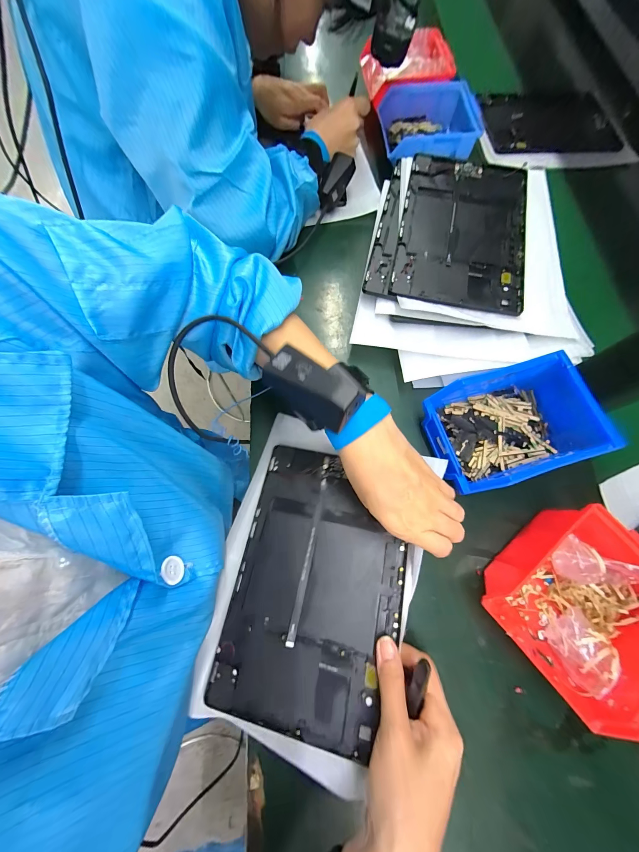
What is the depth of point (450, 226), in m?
0.360
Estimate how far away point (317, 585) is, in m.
0.268
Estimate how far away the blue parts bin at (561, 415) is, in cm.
29.9
